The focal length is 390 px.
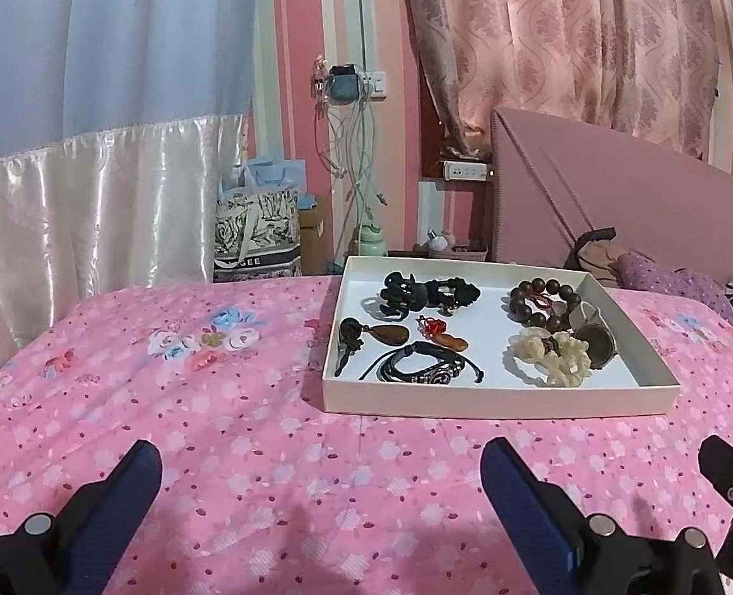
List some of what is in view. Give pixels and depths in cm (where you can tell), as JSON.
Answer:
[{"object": "black scrunchie", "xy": [455, 293], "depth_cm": 47.1}, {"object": "white shallow tray", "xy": [496, 400], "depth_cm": 29.4}, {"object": "watch", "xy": [595, 340], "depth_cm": 36.0}, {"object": "brown bead bracelet", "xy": [547, 302]}, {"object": "brown pendant", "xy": [386, 334], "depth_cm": 40.1}, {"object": "cream scrunchie", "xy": [550, 356], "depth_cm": 34.5}]

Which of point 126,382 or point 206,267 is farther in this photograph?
point 206,267

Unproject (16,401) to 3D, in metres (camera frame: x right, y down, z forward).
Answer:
(-0.357, 0.099, 0.269)

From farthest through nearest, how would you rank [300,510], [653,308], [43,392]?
[653,308] → [43,392] → [300,510]

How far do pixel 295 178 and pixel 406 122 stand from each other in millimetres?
425

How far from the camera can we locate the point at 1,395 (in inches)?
10.77

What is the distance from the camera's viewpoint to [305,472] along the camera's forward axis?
251 mm

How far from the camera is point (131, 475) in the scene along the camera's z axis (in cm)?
7.7

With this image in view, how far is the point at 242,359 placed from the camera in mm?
358

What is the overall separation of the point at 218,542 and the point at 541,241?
52.68 inches

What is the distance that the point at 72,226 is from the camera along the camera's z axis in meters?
0.459

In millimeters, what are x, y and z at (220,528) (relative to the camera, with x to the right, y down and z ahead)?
(-89, 145, 202)

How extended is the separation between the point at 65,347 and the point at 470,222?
4.338ft

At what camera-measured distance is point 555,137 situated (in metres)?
1.116

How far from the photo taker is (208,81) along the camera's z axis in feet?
2.125

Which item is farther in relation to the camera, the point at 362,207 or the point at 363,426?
the point at 362,207

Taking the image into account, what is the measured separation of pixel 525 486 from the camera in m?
0.083

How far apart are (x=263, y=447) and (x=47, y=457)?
18.9cm
